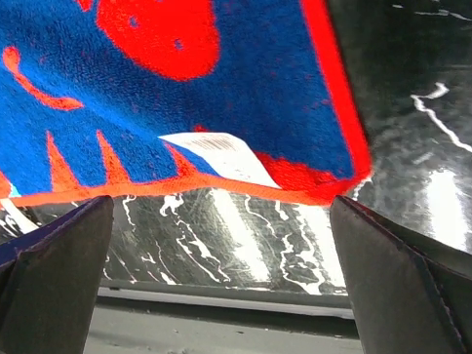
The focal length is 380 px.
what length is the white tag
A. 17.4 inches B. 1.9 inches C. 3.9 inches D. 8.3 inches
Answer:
B
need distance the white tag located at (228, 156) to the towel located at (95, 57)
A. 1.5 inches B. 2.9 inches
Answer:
B
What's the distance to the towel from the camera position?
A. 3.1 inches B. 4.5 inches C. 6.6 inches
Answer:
C
